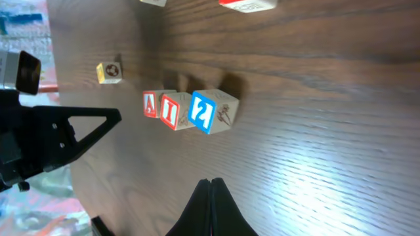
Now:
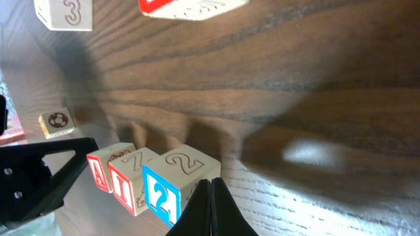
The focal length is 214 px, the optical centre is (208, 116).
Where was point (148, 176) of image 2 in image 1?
[196, 97]
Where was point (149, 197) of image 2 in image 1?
[192, 113]
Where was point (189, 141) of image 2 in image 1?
[221, 87]
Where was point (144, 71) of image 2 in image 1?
[199, 39]
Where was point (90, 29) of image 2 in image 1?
[163, 6]
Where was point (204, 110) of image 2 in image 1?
[236, 67]
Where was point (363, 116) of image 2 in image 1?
[318, 71]
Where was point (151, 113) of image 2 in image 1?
[197, 68]
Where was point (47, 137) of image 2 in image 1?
[101, 82]
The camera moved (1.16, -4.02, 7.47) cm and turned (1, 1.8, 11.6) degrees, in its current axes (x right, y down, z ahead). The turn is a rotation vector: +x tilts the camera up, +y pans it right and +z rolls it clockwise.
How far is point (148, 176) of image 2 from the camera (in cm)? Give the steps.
Same point in image 1: (196, 97)
Lens distortion: small
With the camera's turn undone = (196, 97) rotated by (-1, -1.8, -11.6) degrees = (186, 104)
Disparity in y = 104 - 176 = -72 px
Pixels from centre = 104 - 116 = -12 px
Depth = (focal length * move down - pixels from centre * move ahead) / disparity = (214 * (-4.02) - (-12) * 7.47) / (-72) = (-860.28 - (-89.64)) / (-72) = -770.64 / (-72) = 10.7 cm
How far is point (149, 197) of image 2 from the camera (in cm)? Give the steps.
Same point in image 1: (192, 113)
Lens distortion: small
With the camera's turn undone = (192, 113) rotated by (-1, -1.8, -11.6) degrees = (185, 121)
Disparity in y = 121 - 197 = -76 px
Pixels from centre = 121 - 116 = 5 px
Depth = (focal length * move down - pixels from centre * move ahead) / disparity = (214 * (-4.02) - 5 * 7.47) / (-76) = (-860.28 - 37.35) / (-76) = -897.63 / (-76) = 11.8 cm
